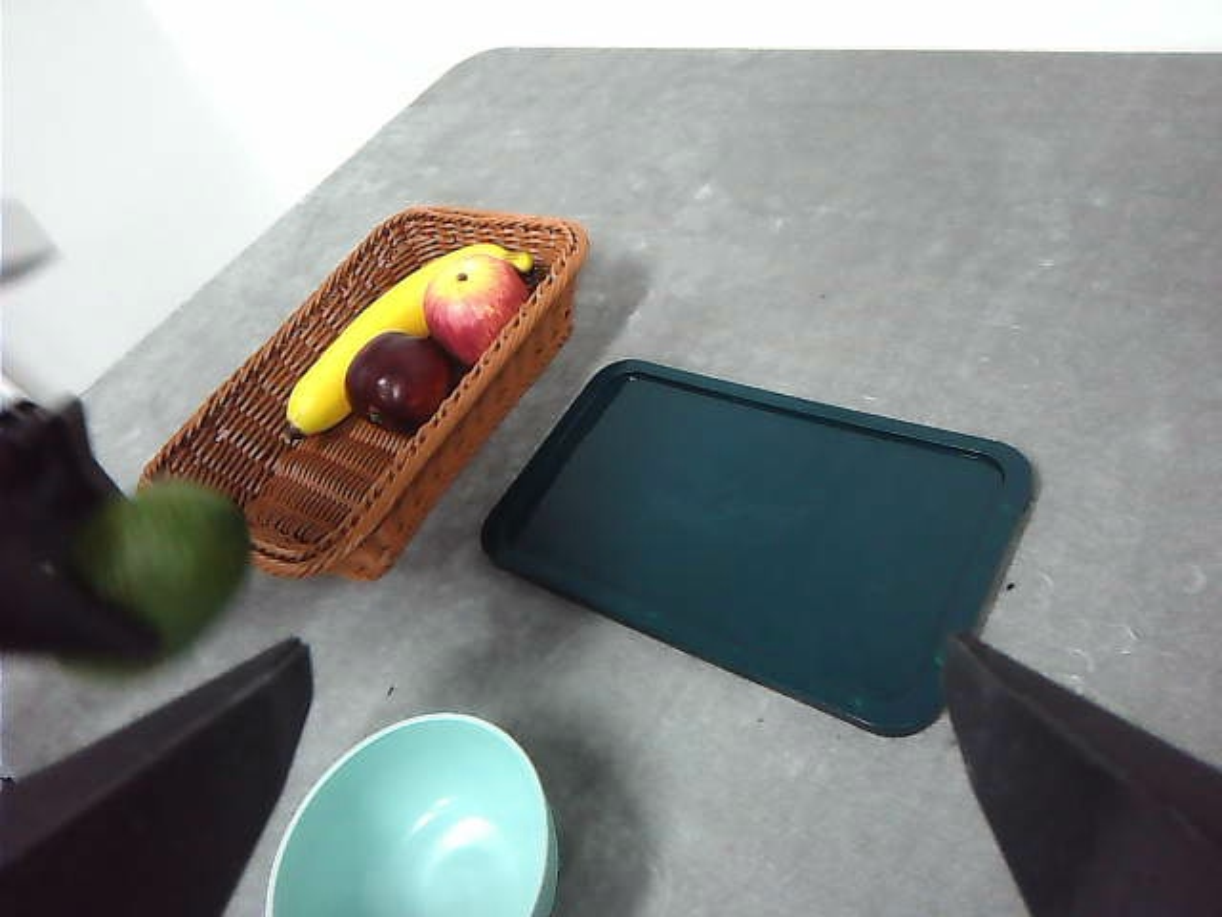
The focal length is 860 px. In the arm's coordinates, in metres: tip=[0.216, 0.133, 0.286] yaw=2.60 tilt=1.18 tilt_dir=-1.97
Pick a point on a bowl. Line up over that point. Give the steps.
Bowl: at (409, 822)
Going straight down, the gripper lands: below the image
Error right in the image ≈ -0.186 m
Error up in the image ≈ 0.091 m
Image right, in the arm's axes = (cos(yaw), sin(yaw)) = (cos(2.60), sin(2.60)) = (-0.857, 0.516)
Image up, in the arm's axes = (-sin(yaw), cos(yaw)) = (-0.516, -0.857)
Move = error right × image right + error up × image up = -0.186 × (-0.857, 0.516) + 0.091 × (-0.516, -0.857) = (0.112, -0.174) m
Goal = tip + move = (0.216, 0.133) + (0.112, -0.174) = (0.328, -0.041) m
Distance to move = √(0.112² + (-0.174)²) = 0.207 m
Lined up to begin with (within 0.02 m)? 0.207 ≥ 0.02, so no
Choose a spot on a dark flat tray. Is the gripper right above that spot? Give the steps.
Dark flat tray: at (764, 535)
Going straight down, the gripper lands: below the image
Error right in the image ≈ -0.011 m
Error up in the image ≈ 0.220 m
Image right, in the arm's axes = (cos(yaw), sin(yaw)) = (cos(2.60), sin(2.60)) = (-0.857, 0.516)
Image up, in the arm's axes = (-sin(yaw), cos(yaw)) = (-0.516, -0.857)
Move = error right × image right + error up × image up = -0.011 × (-0.857, 0.516) + 0.220 × (-0.516, -0.857) = (-0.104, -0.194) m
Goal = tip + move = (0.216, 0.133) + (-0.104, -0.194) = (0.112, -0.061) m
Distance to move = √((-0.104)² + (-0.194)²) = 0.220 m
Lined up (within 0.02 m)? 0.220 ≥ 0.02, so no
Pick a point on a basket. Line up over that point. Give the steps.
Basket: at (552, 289)
Going straight down, the gripper lands: below the image
Error right in the image ≈ -0.110 m
Error up in the image ≈ 0.386 m
Image right, in the arm's axes = (cos(yaw), sin(yaw)) = (cos(2.60), sin(2.60)) = (-0.857, 0.516)
Image up, in the arm's axes = (-sin(yaw), cos(yaw)) = (-0.516, -0.857)
Move = error right × image right + error up × image up = -0.110 × (-0.857, 0.516) + 0.386 × (-0.516, -0.857) = (-0.105, -0.388) m
Goal = tip + move = (0.216, 0.133) + (-0.105, -0.388) = (0.111, -0.255) m
Distance to move = √((-0.105)² + (-0.388)²) = 0.402 m
Lined up to begin with (within 0.02 m)? 0.402 ≥ 0.02, so no
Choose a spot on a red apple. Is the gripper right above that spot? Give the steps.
Red apple: at (474, 304)
Going straight down, the gripper lands: below the image
Error right in the image ≈ -0.158 m
Error up in the image ≈ 0.379 m
Image right, in the arm's axes = (cos(yaw), sin(yaw)) = (cos(2.60), sin(2.60)) = (-0.857, 0.516)
Image up, in the arm's axes = (-sin(yaw), cos(yaw)) = (-0.516, -0.857)
Move = error right × image right + error up × image up = -0.158 × (-0.857, 0.516) + 0.379 × (-0.516, -0.857) = (-0.060, -0.406) m
Goal = tip + move = (0.216, 0.133) + (-0.060, -0.406) = (0.156, -0.273) m
Distance to move = √((-0.060)² + (-0.406)²) = 0.410 m
Lined up (within 0.02 m)? 0.410 ≥ 0.02, so no
